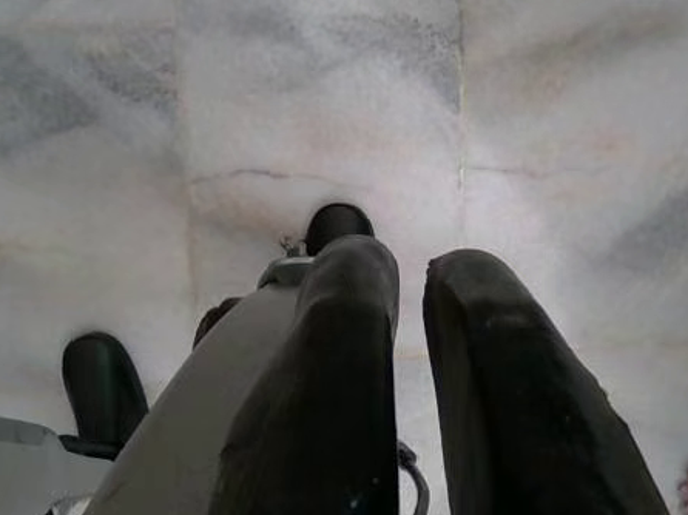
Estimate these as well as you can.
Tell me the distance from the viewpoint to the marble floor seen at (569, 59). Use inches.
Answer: 24.3 inches.
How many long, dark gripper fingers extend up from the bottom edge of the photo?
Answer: Two
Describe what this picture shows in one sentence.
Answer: Two long, dark gripper fingers reach over a pale, veined, marble-like tiled surface, with a grey part and smaller black rounded parts to the left.
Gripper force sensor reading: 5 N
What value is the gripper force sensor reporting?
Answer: 5 N
